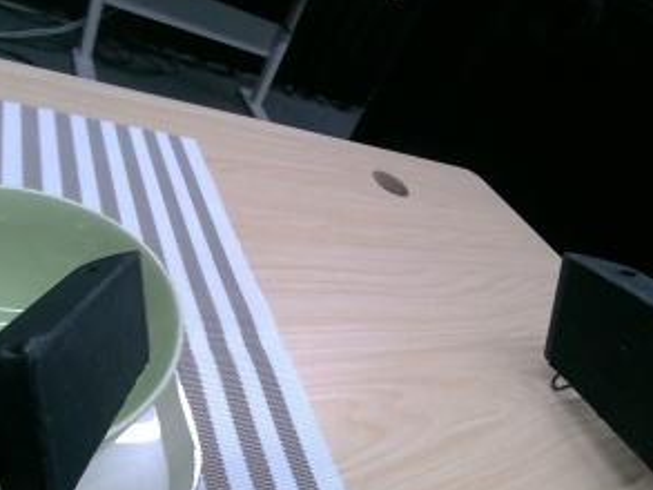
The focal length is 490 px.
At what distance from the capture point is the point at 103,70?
1865 millimetres

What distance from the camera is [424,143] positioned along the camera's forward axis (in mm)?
1793

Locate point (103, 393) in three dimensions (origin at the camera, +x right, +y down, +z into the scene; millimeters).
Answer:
(-35, 24, 75)

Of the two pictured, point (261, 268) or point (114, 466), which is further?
point (261, 268)

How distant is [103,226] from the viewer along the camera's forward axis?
21.0 centimetres

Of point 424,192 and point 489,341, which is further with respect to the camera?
point 424,192

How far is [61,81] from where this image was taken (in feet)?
1.34

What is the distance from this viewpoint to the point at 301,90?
262.8 centimetres

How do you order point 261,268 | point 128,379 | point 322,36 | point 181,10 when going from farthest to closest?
point 322,36 → point 181,10 → point 261,268 → point 128,379

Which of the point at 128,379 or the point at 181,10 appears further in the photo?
the point at 181,10

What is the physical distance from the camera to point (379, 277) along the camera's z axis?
41.7 cm

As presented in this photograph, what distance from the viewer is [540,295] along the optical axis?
0.55 meters

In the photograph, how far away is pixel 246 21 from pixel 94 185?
74.76 inches

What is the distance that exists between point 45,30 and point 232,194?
74.74 inches

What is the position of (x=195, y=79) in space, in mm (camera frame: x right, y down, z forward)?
(-608, -768, 2208)

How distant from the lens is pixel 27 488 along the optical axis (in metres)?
0.06

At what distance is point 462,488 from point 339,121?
2512 mm

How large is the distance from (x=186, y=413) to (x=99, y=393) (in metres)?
0.15

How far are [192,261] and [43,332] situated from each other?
264mm

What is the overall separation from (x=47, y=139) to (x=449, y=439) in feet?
1.14

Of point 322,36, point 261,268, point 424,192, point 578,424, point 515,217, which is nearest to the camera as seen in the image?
point 261,268

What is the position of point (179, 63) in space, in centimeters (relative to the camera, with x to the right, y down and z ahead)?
(-69.6, -86.0, 225.4)

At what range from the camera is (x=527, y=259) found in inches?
24.00
